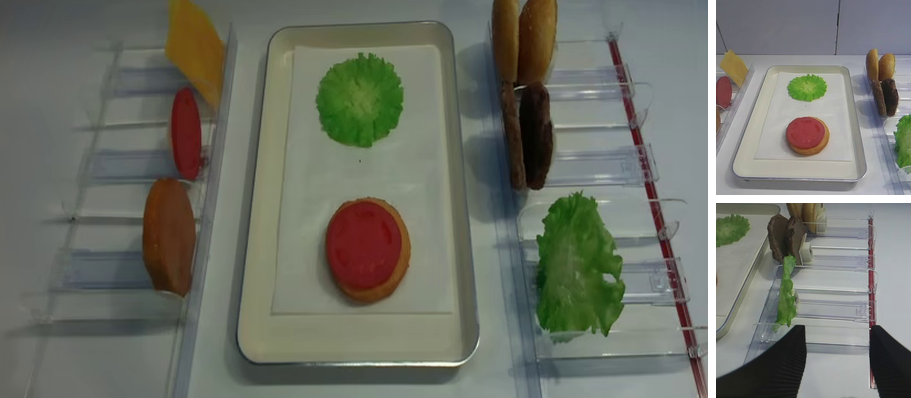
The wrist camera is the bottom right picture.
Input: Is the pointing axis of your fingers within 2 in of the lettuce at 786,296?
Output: no
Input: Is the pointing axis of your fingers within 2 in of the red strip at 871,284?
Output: no
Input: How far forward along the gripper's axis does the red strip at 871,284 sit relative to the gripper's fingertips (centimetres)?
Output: approximately 24.9 cm
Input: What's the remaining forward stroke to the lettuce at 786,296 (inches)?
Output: approximately 5.1 in
